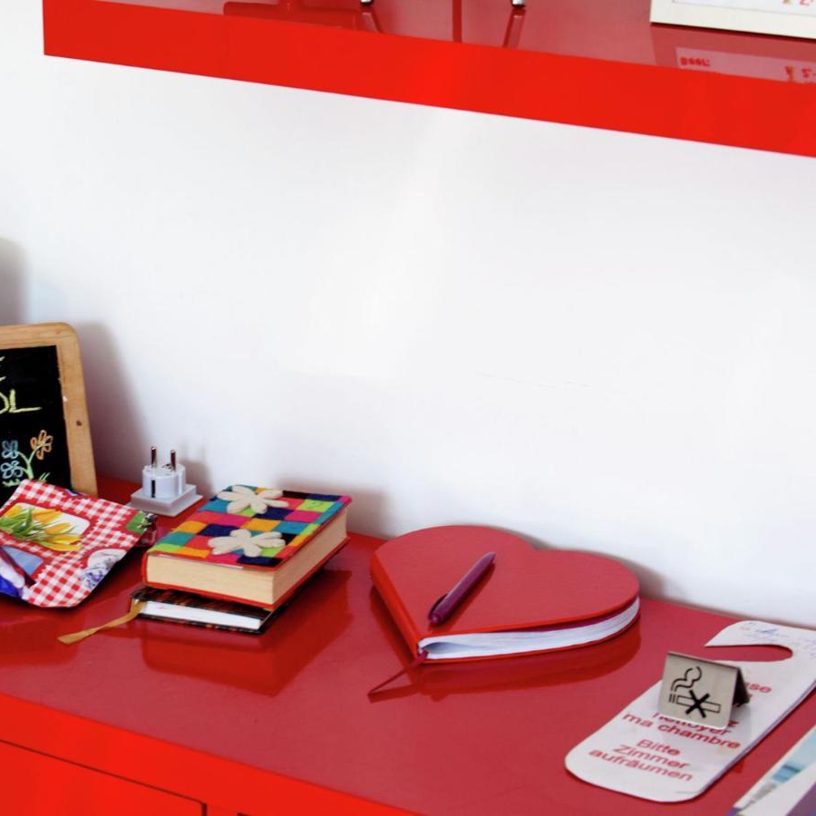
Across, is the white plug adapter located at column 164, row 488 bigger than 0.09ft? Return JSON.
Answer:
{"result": true}
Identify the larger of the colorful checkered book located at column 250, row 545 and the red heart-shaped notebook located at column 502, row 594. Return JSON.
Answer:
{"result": "red heart-shaped notebook"}
